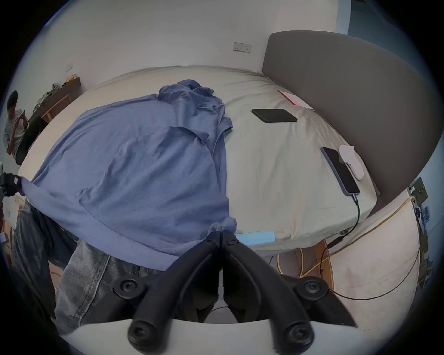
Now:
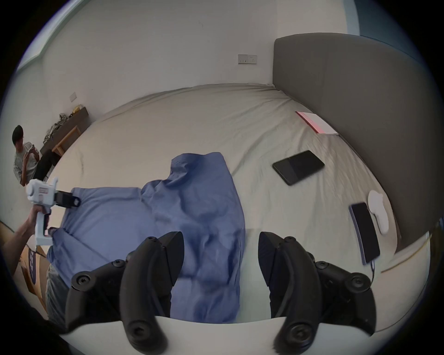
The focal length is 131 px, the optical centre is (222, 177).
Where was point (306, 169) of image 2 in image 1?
[280, 117]
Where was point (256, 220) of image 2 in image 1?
[236, 134]
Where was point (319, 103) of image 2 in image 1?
[300, 86]
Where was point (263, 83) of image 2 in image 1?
[253, 70]
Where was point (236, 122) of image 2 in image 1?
[224, 87]
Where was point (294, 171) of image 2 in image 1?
[270, 116]
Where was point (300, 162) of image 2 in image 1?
[275, 113]
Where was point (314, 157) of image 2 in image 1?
[288, 113]
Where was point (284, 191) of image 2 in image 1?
[260, 124]
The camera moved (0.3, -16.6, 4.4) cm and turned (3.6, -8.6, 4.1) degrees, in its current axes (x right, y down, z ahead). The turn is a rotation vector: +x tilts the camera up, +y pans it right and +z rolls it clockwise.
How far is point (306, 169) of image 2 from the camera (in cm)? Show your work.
In image 1: (280, 117)
Lens distortion: too large to triangulate
Depth ≈ 30.9 cm
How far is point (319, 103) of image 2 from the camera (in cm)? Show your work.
In image 1: (300, 86)
Lens distortion: too large to triangulate
Depth ≈ 49.6 cm
